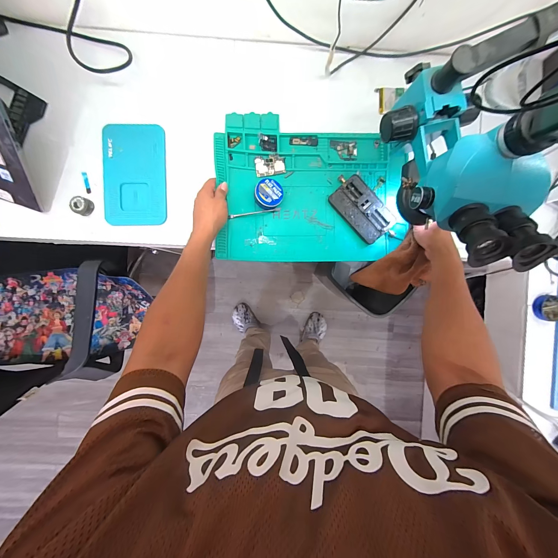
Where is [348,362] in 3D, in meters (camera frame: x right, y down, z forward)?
(0.396, 0.474, 1.368)

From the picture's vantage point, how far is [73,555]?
142mm

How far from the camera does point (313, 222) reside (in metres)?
0.572

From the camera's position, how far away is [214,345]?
1341 millimetres

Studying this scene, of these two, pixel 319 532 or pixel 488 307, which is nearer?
pixel 319 532

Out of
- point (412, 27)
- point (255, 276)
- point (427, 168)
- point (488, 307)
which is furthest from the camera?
point (255, 276)

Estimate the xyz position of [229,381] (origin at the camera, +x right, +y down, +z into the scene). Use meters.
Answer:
(-0.131, 0.270, 0.637)

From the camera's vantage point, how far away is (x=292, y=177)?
568 mm

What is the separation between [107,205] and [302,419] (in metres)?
0.596

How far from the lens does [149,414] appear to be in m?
0.248

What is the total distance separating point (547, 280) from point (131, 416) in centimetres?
87.9

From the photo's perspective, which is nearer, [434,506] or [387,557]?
[387,557]

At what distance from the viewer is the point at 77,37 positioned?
49.2 cm

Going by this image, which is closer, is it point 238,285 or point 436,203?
point 436,203

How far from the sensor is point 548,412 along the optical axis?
60.4cm

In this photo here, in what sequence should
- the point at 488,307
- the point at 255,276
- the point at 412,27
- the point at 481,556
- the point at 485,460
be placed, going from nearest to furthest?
the point at 481,556, the point at 485,460, the point at 412,27, the point at 488,307, the point at 255,276

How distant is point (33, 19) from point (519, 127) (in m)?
0.935

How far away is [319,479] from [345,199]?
0.511m

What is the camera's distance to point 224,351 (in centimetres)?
134.3

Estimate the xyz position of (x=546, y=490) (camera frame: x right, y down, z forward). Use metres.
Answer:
(0.210, 0.166, 0.190)

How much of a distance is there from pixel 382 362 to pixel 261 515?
139.1cm

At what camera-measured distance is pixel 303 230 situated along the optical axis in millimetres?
574

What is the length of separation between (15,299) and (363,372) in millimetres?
1522
